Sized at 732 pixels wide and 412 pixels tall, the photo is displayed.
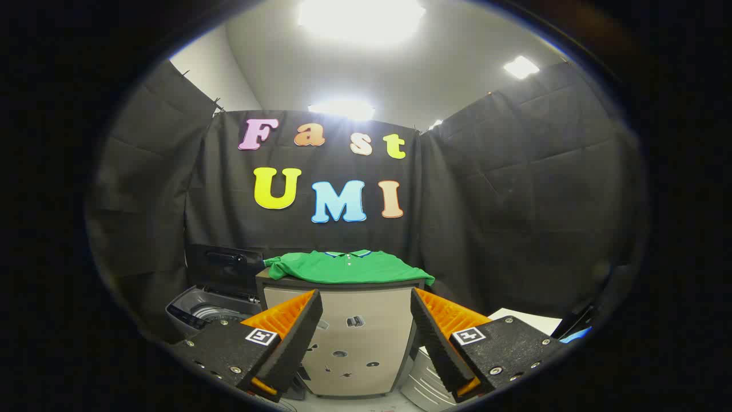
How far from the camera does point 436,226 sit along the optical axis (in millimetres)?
1153

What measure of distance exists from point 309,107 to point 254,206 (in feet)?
7.502

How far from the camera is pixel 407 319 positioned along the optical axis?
0.367 meters

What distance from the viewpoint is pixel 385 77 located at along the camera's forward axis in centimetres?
185.2

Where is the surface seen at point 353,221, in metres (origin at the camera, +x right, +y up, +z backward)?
(-0.114, -0.056, -1.204)

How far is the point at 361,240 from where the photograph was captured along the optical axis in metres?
1.197

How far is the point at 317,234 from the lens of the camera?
3.731 ft

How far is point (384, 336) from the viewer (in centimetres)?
35.7

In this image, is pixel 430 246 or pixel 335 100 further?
pixel 335 100

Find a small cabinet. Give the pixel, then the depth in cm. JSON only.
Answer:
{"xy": [354, 337], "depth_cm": 34.4}

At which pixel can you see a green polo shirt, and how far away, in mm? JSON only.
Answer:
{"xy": [349, 267], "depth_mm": 466}

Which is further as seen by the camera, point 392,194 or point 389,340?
point 392,194

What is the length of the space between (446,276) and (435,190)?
64.7 cm

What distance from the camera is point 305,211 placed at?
1143 mm

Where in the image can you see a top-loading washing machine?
(209, 309)

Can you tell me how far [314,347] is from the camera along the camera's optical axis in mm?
322

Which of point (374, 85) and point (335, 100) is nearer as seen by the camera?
point (374, 85)

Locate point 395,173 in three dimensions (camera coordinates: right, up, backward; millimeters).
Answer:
(180, 341, -1337)

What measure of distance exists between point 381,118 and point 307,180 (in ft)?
7.831

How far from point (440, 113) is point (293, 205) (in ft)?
9.556
